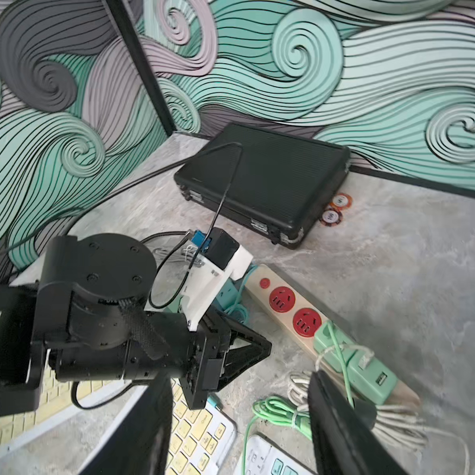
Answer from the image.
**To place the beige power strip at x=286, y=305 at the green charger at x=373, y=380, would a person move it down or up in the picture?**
down

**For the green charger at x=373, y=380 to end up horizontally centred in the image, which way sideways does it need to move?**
left

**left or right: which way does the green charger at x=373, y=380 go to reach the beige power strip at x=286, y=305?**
left

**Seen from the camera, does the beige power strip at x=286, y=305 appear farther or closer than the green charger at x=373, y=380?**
farther

